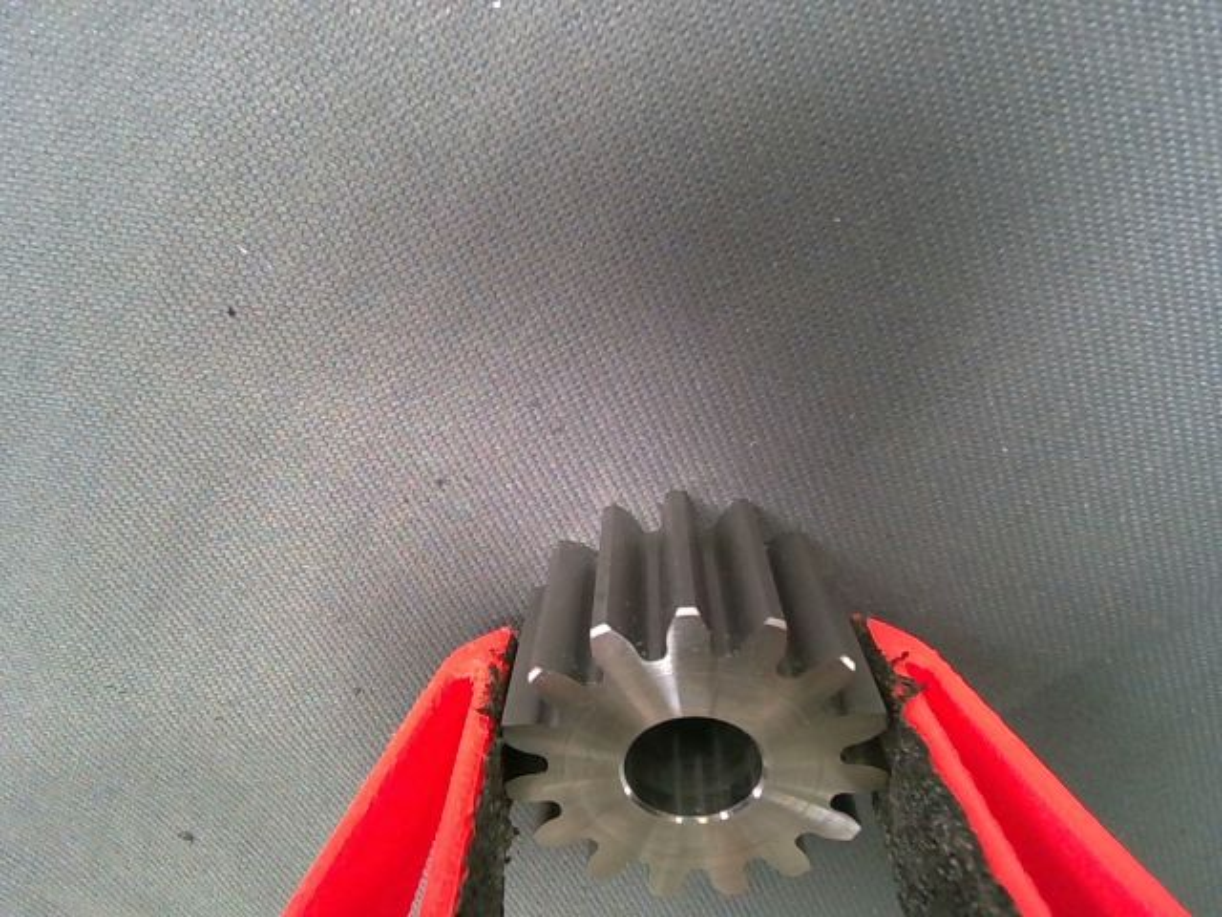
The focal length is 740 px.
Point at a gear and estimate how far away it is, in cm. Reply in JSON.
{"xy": [694, 692], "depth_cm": 7.3}
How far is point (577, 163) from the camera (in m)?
0.075
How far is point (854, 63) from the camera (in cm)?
7.1
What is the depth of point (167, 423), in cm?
8.9
